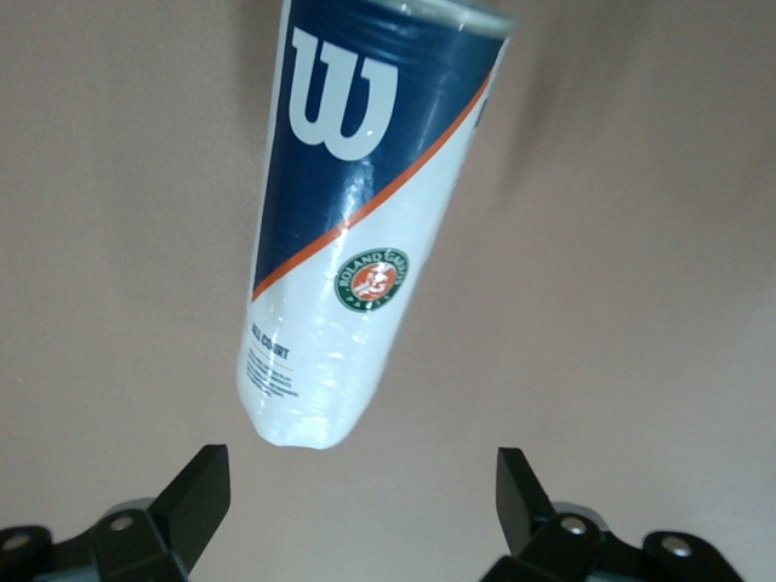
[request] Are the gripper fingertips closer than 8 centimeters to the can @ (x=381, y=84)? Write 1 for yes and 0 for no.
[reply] 0
